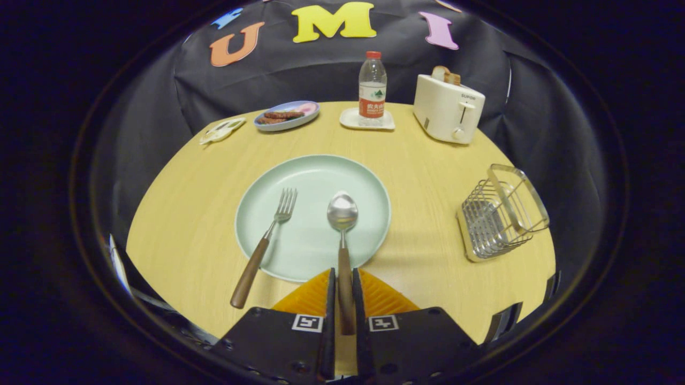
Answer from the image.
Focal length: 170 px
The plate at pixel <313, 214>: more than 30 cm from the lens or not? Yes or no?
Answer:
no
Can you tell if the blue-rimmed dish at pixel <286, 116> is closer to the camera than the cream toaster at pixel <448, 107>? Yes or no?
Answer:
no
From the cream toaster at pixel <448, 107>, how far is the worktop at pixel <428, 160>? Answer in a sentence.
Answer:
Between the cream toaster at pixel <448, 107> and the worktop at pixel <428, 160>, the distance is 14.9 cm.
Distance between the spoon at pixel <342, 235> and the plate at pixel <313, 214> please
Answer in a sentence.
Answer:
The spoon at pixel <342, 235> and the plate at pixel <313, 214> are 6.0 cm apart.
Okay, the white coaster at pixel <349, 120> versus the spoon at pixel <342, 235>: which one's closer to the camera? Answer in a sentence.
Answer:
When the white coaster at pixel <349, 120> and the spoon at pixel <342, 235> are compared by distance to the camera, the closer is the spoon.
Depth of the spot at pixel <304, 131> minus depth of the worktop at pixel <428, 160>? Answer in a sentence.
Answer:
The distance from the camera to the spot at pixel <304, 131> exceeds that to the worktop at pixel <428, 160> by 9.3 cm.
What's the length of the vector from the blue-rimmed dish at pixel <286, 116> to the spot at pixel <267, 282>? Answer in a sentence.
Answer:
The real-world distance between the blue-rimmed dish at pixel <286, 116> and the spot at pixel <267, 282> is approximately 46.0 cm.
